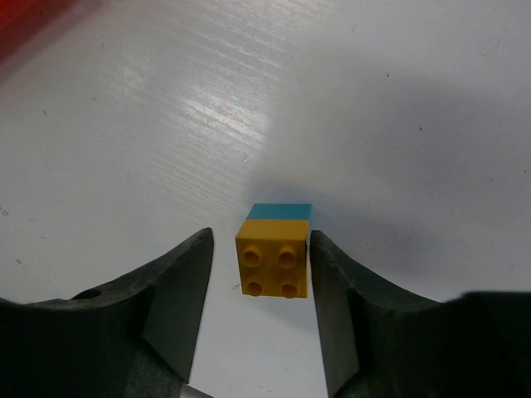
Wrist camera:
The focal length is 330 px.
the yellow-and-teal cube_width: 0.031 m.
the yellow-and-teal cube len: 0.048 m.
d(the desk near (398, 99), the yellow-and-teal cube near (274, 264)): 0.092 m.
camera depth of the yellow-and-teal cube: 0.144 m.
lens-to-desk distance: 0.146 m.
